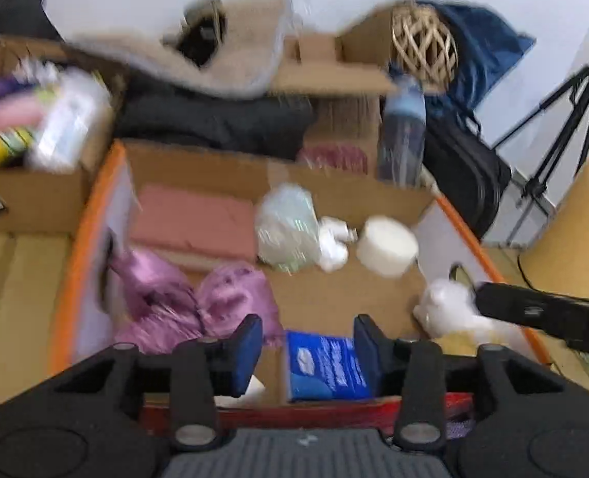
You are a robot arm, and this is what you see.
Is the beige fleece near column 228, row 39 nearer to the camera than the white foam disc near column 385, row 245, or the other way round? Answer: The white foam disc.
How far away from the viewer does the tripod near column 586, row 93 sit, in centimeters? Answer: 73.0 cm.
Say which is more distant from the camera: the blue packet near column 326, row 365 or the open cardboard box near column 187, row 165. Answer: The open cardboard box.
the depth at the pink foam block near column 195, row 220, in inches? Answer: 12.0 in.
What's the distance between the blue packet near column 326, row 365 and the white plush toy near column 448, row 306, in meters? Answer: 0.121 m.
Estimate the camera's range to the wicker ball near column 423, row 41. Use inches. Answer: 27.3 in.
